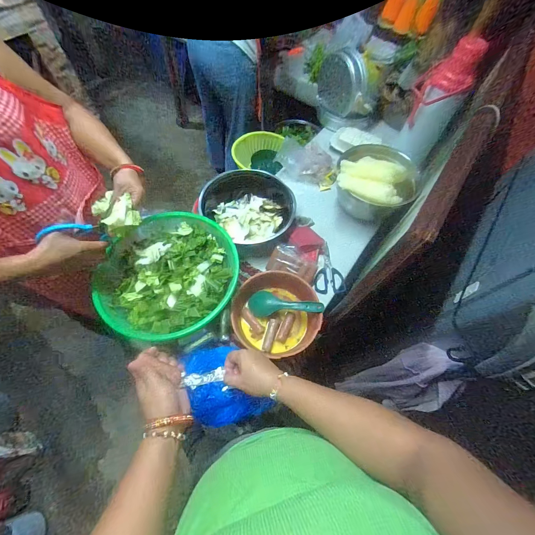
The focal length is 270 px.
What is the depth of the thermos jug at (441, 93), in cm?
83.4
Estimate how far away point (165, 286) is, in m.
0.584
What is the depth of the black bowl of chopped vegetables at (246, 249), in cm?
82.7
